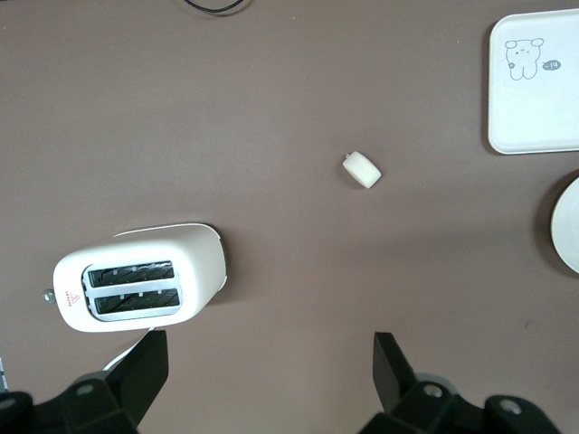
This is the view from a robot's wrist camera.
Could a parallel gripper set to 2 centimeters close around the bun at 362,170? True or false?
False.

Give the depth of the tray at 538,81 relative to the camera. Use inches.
22.7 inches or so.

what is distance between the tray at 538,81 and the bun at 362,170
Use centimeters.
Around 32.7 centimeters.

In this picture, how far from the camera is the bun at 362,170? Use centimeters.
58.7 centimeters or so.

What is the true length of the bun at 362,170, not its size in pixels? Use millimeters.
It's 70 millimeters long.

